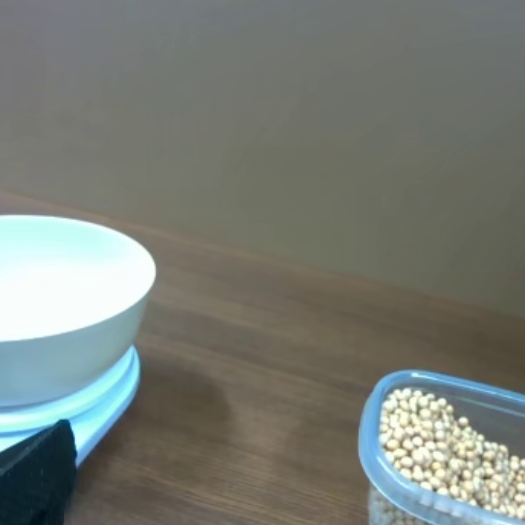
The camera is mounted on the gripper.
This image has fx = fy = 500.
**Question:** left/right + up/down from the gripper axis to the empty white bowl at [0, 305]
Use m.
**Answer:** 0.235 metres left, then 0.101 metres down.

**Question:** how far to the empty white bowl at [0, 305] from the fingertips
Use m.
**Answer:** 0.356 metres.

